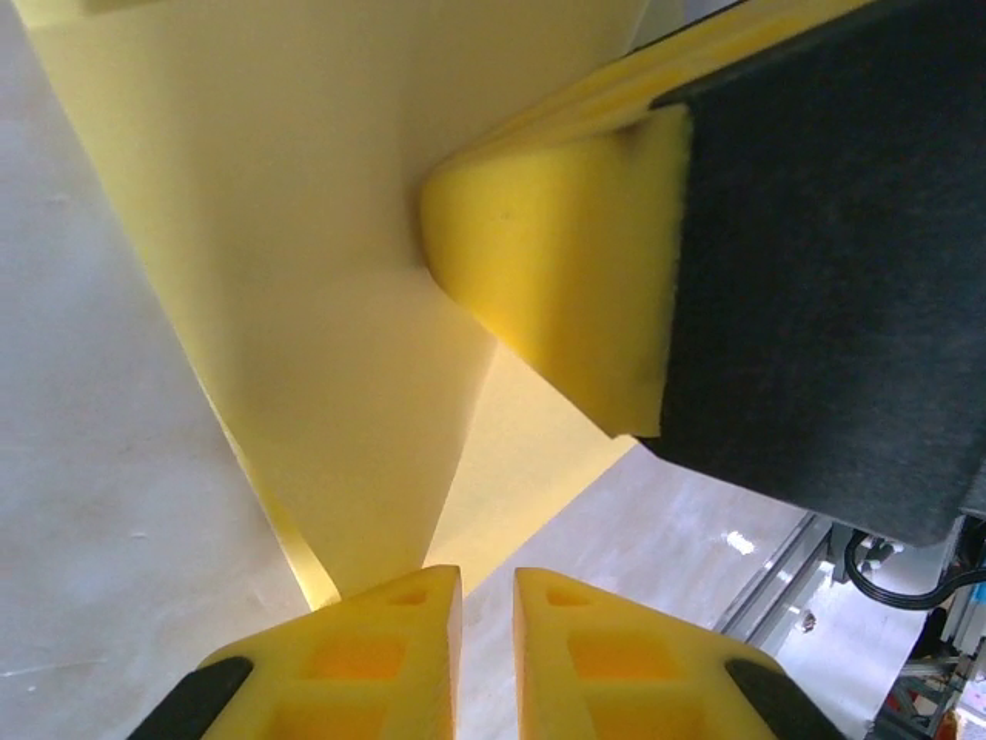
Relative to the gripper's current aim, how far over and up or down is the unmarked yellow paper near (x=262, y=137)? Roughly is fine. -> Shift 0.02 metres left and 0.07 metres up.
Quick one: depth of the unmarked yellow paper near (x=262, y=137)? Roughly is fine. -> I'd say 0.07 metres.
